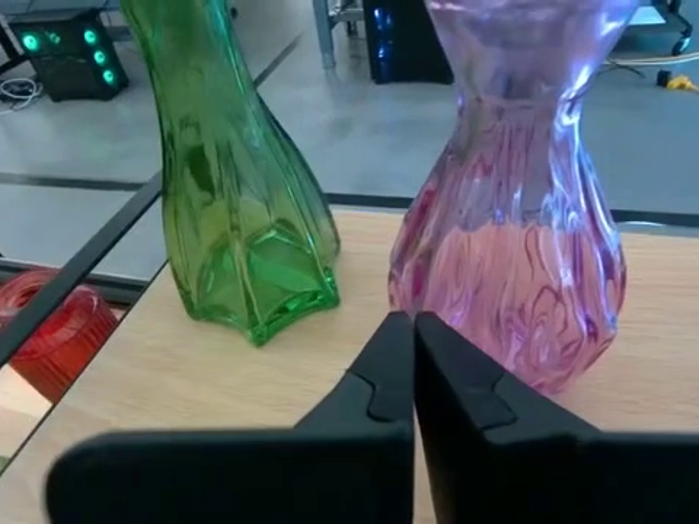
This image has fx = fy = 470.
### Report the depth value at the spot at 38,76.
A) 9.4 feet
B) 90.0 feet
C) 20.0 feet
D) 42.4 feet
A

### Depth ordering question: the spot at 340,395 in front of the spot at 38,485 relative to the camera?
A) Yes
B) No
A

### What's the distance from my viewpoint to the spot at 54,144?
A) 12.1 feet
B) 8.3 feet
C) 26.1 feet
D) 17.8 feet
B

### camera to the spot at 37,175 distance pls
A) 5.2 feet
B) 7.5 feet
B

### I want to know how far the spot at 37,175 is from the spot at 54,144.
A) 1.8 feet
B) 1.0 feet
B

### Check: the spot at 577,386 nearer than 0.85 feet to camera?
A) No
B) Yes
B

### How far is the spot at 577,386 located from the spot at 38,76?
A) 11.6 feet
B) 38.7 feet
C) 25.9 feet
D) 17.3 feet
A

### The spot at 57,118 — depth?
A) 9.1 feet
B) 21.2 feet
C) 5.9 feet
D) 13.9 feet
A

